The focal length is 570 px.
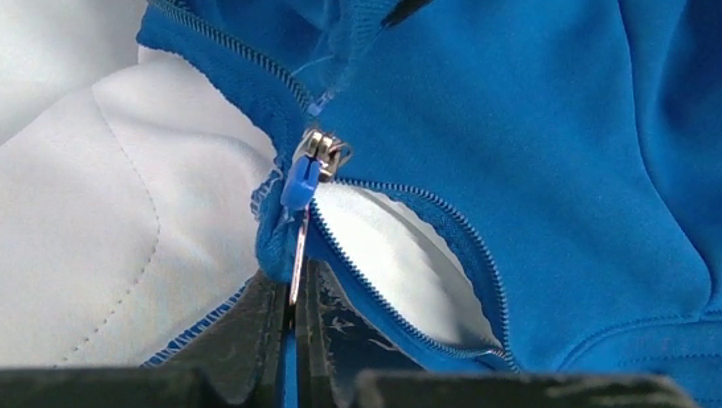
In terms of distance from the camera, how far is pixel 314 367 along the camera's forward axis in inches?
3.03

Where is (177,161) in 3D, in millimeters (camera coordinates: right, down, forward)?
(-56, -13, 169)

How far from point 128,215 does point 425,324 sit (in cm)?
16.4

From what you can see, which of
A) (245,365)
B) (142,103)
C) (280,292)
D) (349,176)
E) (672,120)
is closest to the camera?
(245,365)

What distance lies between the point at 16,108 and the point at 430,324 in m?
0.212

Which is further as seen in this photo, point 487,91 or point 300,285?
point 487,91

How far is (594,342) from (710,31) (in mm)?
166

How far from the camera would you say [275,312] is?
10.1 centimetres

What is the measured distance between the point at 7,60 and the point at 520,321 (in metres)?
0.258

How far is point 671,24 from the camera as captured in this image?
298 mm

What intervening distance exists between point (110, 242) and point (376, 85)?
5.64 inches

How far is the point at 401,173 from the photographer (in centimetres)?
26.6

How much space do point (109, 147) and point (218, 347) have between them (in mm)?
113

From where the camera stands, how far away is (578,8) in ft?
0.957

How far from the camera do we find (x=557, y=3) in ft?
0.944

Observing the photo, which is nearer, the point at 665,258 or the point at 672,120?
the point at 665,258

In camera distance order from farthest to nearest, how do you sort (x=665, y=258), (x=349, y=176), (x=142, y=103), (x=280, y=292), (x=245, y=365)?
(x=665, y=258) → (x=349, y=176) → (x=142, y=103) → (x=280, y=292) → (x=245, y=365)

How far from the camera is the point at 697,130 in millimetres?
302

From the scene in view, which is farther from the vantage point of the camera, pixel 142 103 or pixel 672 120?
pixel 672 120

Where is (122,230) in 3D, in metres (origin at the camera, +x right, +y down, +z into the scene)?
(-0.070, 0.008, 0.161)

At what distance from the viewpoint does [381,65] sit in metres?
0.259

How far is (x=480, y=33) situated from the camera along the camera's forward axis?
0.274 metres

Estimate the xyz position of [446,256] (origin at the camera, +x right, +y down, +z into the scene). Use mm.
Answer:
(41, 26, 288)
